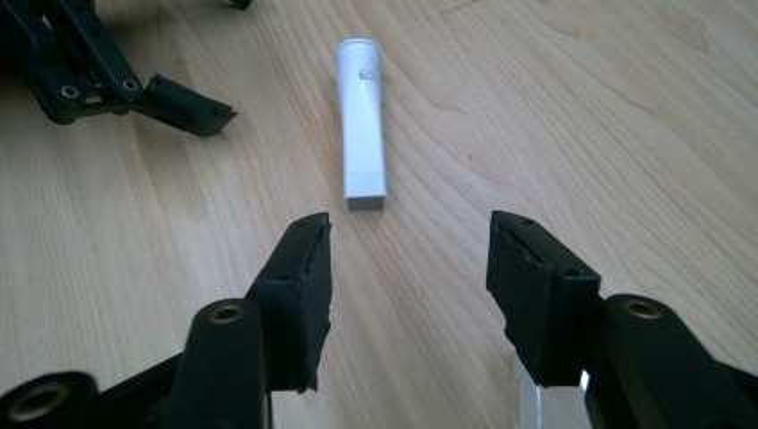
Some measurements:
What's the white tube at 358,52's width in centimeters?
1.9 cm
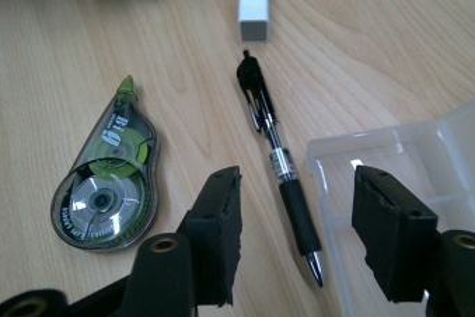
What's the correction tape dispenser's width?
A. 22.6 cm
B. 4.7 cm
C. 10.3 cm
B. 4.7 cm
